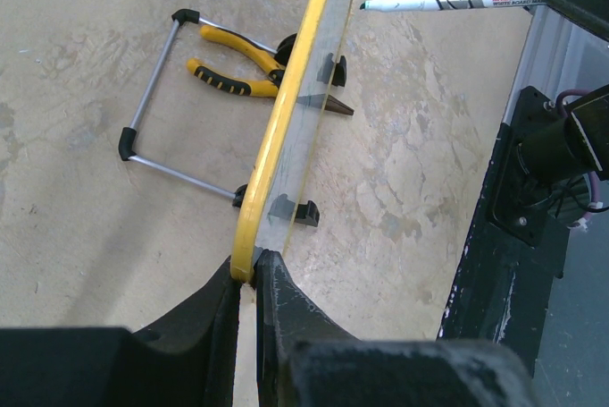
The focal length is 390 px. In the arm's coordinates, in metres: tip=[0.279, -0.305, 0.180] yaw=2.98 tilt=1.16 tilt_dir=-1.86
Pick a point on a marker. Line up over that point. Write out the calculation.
Marker: pixel (449, 0)
Going straight down, the gripper lands at: (254, 258)
Error right in the picture: about 0.092 m
Error up in the picture: about 0.128 m
Picture right, in the arm's axes = (cos(yaw), sin(yaw)) = (cos(2.98), sin(2.98)) = (-0.987, 0.161)
Picture up, in the arm's axes = (-sin(yaw), cos(yaw)) = (-0.161, -0.987)
Move = error right * picture right + error up * picture up = 0.092 * (-0.987, 0.161) + 0.128 * (-0.161, -0.987) = (-0.111, -0.112) m
New position = tip + move = (0.279, -0.305) + (-0.111, -0.112) = (0.168, -0.417) m
Distance to move = sqrt((-0.111)^2 + (-0.112)^2) = 0.158 m
Lined up before moving (within 0.02 m)? 0.158 >= 0.02, so no
